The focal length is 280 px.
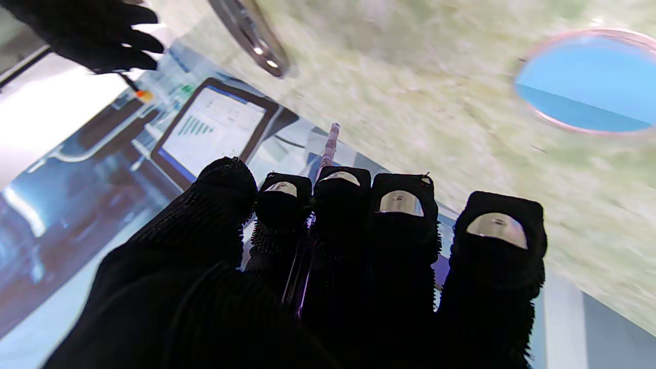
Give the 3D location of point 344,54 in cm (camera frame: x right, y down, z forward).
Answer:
(2.3, -15.6, 33.8)

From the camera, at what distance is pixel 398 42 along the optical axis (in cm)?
26.7

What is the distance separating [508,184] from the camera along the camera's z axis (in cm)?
31.9

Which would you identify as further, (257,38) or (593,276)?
(257,38)

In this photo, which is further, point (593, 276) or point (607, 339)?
point (607, 339)

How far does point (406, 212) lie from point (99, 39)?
12.88 inches

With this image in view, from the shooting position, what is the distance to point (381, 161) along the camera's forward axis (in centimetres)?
51.4

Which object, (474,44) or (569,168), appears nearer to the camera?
(474,44)

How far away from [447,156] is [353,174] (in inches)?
11.36

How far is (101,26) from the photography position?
10.32 inches

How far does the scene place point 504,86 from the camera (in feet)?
0.745

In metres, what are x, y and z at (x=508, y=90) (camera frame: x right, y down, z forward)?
(0.150, -0.076, 0.227)

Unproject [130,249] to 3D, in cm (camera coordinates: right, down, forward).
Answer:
(-4.6, 1.6, 6.6)

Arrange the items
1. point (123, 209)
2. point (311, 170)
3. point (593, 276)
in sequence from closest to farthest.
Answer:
point (593, 276), point (311, 170), point (123, 209)

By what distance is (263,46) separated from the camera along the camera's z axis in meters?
0.471

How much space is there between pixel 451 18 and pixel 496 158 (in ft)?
0.517

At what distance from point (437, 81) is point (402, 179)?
0.218 meters

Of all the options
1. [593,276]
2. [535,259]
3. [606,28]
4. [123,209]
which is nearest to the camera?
[535,259]

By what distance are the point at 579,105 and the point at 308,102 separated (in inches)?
16.40

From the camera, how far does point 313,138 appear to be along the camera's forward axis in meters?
0.749

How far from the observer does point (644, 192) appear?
212mm

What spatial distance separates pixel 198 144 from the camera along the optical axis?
861 mm

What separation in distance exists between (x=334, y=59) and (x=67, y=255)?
962 millimetres
